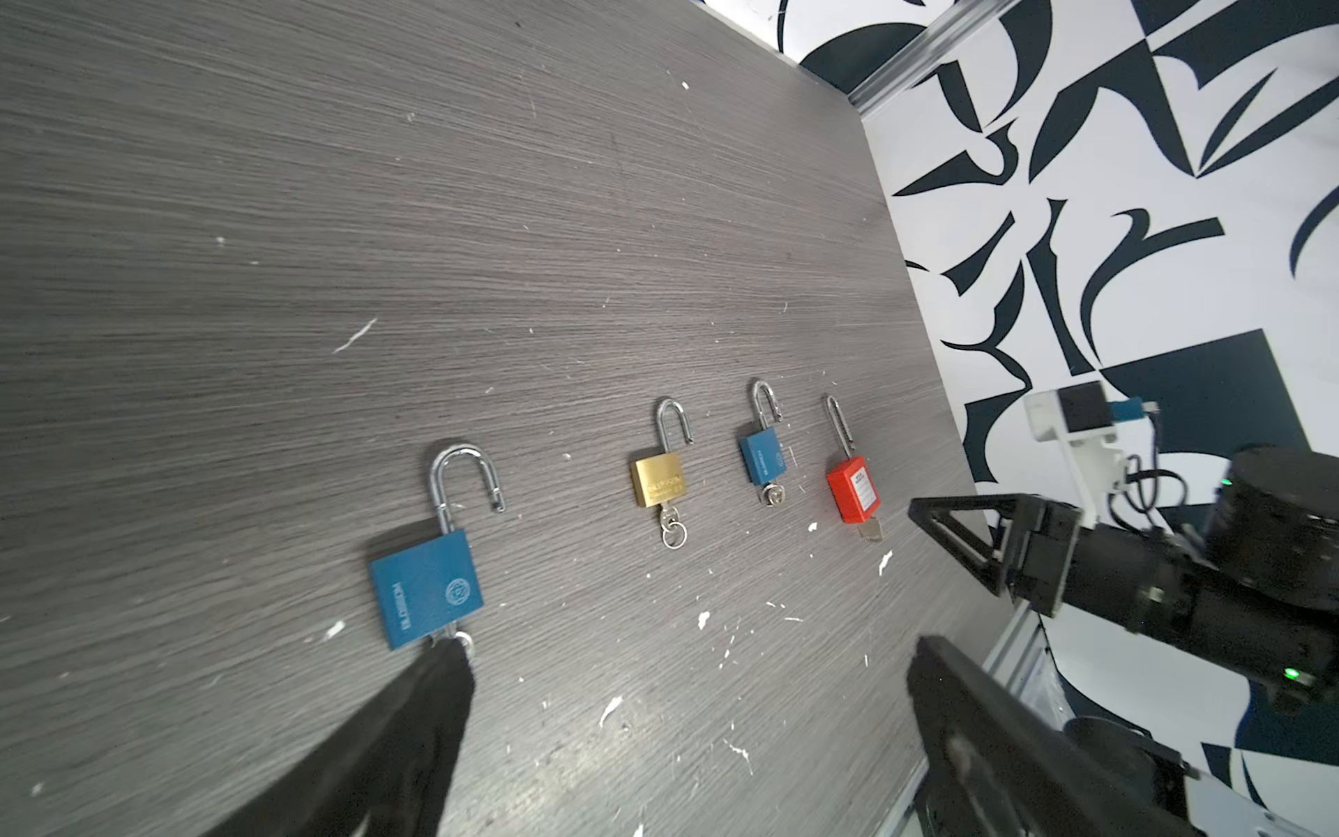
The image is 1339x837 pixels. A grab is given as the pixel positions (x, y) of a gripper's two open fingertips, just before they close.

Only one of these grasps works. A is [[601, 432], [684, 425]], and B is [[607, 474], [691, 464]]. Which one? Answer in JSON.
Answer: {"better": "B", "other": "misses"}

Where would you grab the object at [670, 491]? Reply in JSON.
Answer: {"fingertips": [[621, 507], [690, 483]]}

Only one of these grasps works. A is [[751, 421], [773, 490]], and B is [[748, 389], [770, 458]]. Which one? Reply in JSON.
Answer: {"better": "A", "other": "finger_hits_object"}

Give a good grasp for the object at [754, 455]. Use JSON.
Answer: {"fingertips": [[746, 405], [768, 512]]}

